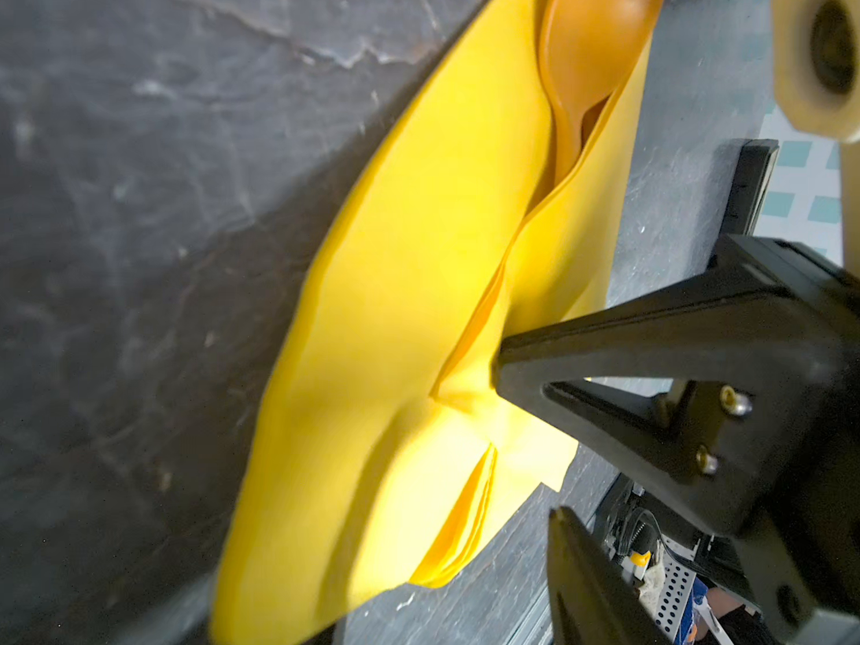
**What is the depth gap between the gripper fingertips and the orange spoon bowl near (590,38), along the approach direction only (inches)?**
2.5 inches

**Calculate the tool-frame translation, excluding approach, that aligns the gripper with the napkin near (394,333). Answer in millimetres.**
Left: 11 millimetres, up: 42 millimetres

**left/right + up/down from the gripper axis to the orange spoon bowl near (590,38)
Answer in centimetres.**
Right: 4.0 centimetres, up: 10.2 centimetres

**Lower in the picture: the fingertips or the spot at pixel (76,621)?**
The spot at pixel (76,621)

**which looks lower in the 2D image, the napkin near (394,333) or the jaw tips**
The jaw tips

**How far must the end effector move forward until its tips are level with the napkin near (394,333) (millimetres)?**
17 millimetres

